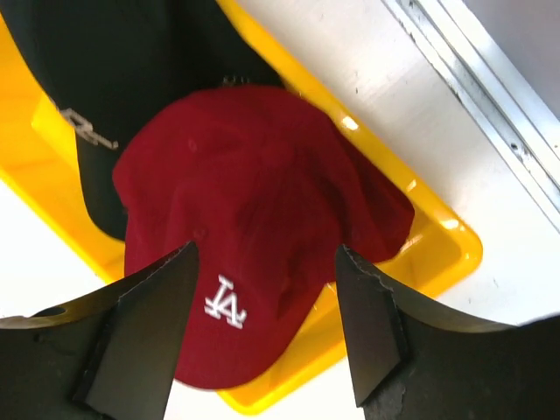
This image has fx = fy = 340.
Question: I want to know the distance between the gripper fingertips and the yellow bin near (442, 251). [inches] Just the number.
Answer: 5.1

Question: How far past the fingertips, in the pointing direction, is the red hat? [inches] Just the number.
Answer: 1.8

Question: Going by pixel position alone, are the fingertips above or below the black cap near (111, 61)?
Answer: below

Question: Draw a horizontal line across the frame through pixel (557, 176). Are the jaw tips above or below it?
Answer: below

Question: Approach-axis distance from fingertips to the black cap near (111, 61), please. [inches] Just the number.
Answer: 4.4

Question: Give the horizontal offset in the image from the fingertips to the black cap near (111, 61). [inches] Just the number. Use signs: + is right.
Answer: -3.6

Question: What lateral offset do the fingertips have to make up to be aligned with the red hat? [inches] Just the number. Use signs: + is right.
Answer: -0.5

